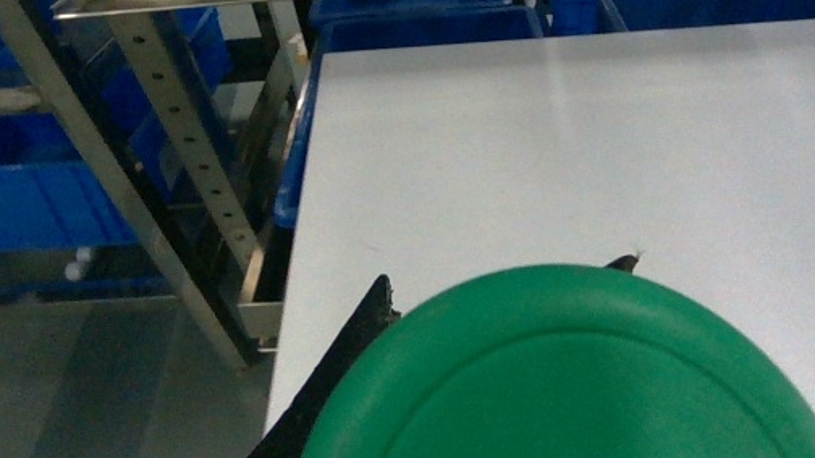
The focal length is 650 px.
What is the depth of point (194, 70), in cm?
74.9
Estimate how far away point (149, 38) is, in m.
0.669
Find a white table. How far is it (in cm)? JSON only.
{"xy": [633, 138], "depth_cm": 47.8}
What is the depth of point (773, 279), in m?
0.394
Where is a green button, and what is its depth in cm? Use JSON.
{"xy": [570, 421], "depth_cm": 7.3}
